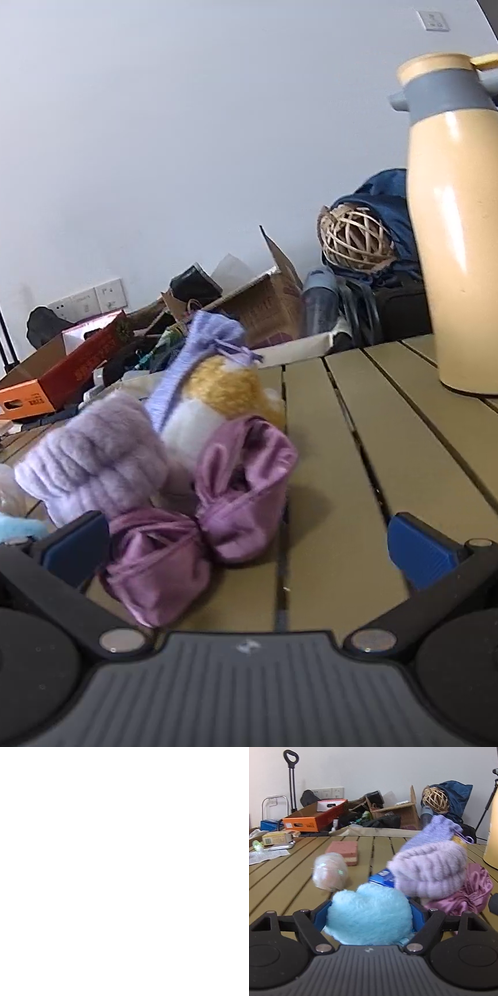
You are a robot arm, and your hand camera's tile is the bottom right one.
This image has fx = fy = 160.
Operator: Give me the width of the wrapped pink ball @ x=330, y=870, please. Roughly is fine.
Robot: 59 mm
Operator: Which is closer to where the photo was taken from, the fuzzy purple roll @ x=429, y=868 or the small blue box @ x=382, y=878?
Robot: the fuzzy purple roll
